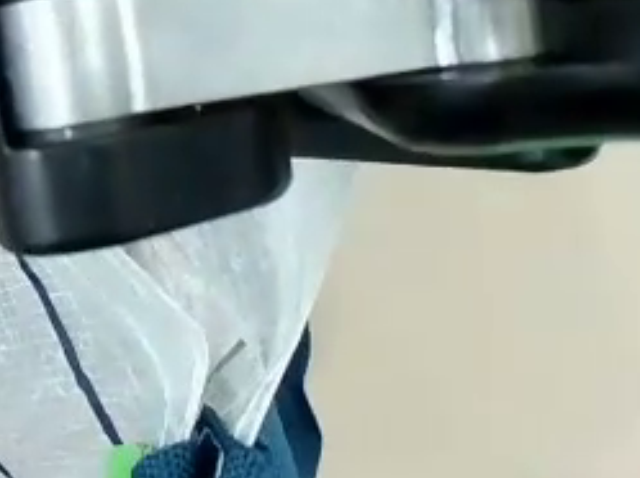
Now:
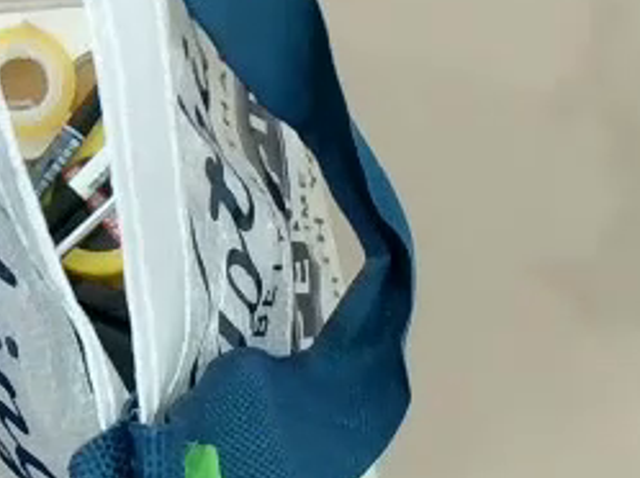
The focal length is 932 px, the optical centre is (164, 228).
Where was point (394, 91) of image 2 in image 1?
hidden
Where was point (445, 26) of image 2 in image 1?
out of view
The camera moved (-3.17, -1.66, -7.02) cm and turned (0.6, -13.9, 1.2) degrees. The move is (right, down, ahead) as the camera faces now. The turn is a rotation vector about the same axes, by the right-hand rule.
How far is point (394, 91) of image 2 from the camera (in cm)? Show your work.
In image 1: hidden, so can't triangulate
Depth: about 45.6 cm
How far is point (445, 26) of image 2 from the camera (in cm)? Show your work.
In image 1: out of view, so can't triangulate
Depth: about 46.4 cm
